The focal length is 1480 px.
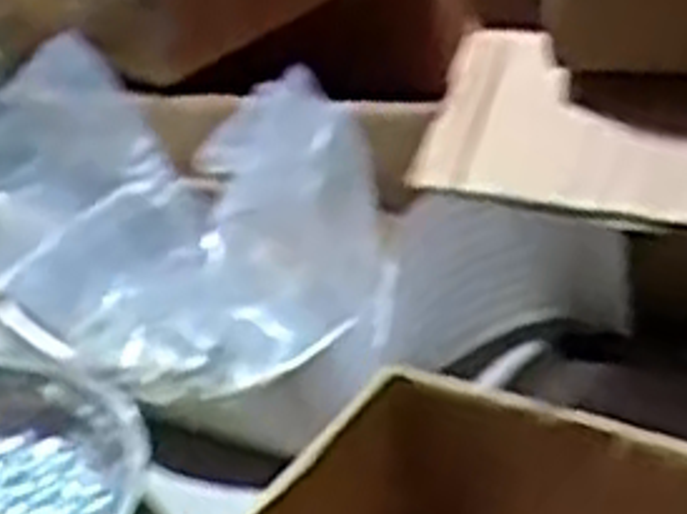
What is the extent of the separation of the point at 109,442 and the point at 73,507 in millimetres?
40

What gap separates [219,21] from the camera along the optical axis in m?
1.28

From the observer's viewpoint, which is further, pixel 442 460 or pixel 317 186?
pixel 317 186

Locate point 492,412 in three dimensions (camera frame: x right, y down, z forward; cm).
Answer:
(6.9, 7.2, 67.7)

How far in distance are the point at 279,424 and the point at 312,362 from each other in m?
0.04

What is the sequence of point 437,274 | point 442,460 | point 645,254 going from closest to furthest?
1. point 442,460
2. point 645,254
3. point 437,274

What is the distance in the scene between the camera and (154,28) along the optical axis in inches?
37.78

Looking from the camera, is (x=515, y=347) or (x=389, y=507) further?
(x=515, y=347)

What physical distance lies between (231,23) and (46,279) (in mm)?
436

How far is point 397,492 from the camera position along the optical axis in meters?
0.71

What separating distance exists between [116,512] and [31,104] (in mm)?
249

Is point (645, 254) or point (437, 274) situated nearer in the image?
point (645, 254)

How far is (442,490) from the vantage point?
708 millimetres

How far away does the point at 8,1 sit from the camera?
0.99m

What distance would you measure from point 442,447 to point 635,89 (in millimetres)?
231

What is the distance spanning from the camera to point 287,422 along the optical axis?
33.41 inches

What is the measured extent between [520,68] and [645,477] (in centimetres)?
26.2

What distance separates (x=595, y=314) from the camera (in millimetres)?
893

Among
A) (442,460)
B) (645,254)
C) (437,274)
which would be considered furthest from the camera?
(437,274)

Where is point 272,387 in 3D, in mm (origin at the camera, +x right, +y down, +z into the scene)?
(-41, 74, 843)

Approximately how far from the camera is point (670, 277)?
818mm

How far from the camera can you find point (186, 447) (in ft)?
2.77

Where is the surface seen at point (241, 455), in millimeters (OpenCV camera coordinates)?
(-58, 114, 853)
